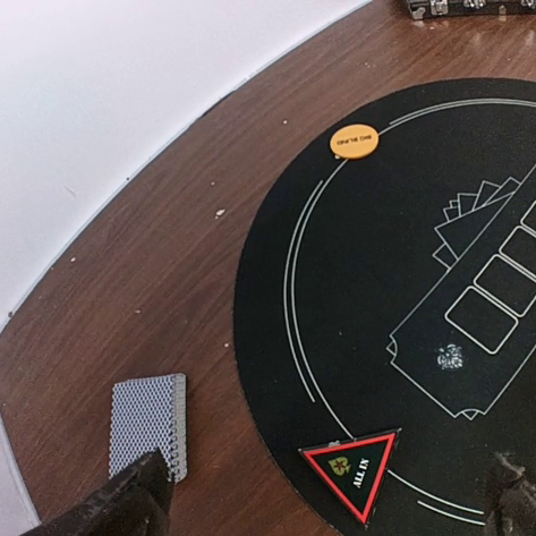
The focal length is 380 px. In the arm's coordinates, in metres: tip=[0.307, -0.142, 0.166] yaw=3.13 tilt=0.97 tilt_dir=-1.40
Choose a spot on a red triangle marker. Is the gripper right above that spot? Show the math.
Red triangle marker: at (350, 467)
Going straight down, the gripper lands at: (384, 482)
Offset right in the image ≈ -0.020 m
Offset up in the image ≈ 0.010 m
Image right, in the arm's axes = (cos(yaw), sin(yaw)) = (cos(3.13), sin(3.13)) = (-1.000, 0.012)
Image up, in the arm's axes = (-sin(yaw), cos(yaw)) = (-0.012, -1.000)
Move = offset right × image right + offset up × image up = -0.020 × (-1.000, 0.012) + 0.010 × (-0.012, -1.000) = (0.020, -0.010) m
New position = tip + move = (0.307, -0.142) + (0.020, -0.010) = (0.327, -0.152) m
Distance to move = √(0.020² + (-0.010)²) = 0.022 m
Lined up (within 0.02 m)? 0.022 ≥ 0.02, so no
